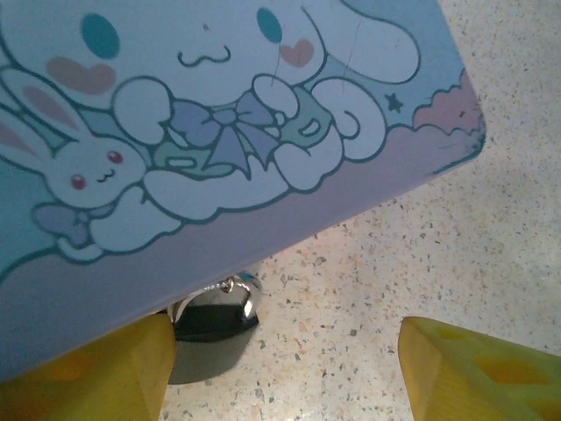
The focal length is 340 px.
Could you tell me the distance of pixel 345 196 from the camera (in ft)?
0.235

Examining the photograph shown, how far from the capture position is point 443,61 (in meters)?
0.097

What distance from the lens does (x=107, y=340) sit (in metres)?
0.075

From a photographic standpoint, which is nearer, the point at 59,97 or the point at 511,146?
the point at 59,97

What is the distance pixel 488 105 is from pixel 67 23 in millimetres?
276

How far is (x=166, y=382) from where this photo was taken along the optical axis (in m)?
0.090

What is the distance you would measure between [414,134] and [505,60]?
0.262 m

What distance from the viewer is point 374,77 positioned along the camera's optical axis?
0.083m

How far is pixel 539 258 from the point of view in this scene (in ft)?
0.790

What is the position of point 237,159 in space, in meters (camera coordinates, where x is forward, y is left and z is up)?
(0.062, 0.008, 0.009)

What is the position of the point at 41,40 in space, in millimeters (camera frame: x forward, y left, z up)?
(51, 36, 26)

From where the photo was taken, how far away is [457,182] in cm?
21.4

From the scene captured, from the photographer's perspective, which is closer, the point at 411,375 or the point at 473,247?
the point at 411,375

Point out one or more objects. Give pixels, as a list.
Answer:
- padlock [215, 315]

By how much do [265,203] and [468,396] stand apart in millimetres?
50

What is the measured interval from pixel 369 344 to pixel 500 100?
0.219 metres

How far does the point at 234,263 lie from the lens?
0.058 metres

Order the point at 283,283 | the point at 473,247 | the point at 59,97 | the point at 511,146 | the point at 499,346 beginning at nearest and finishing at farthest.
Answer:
the point at 59,97 < the point at 499,346 < the point at 283,283 < the point at 473,247 < the point at 511,146
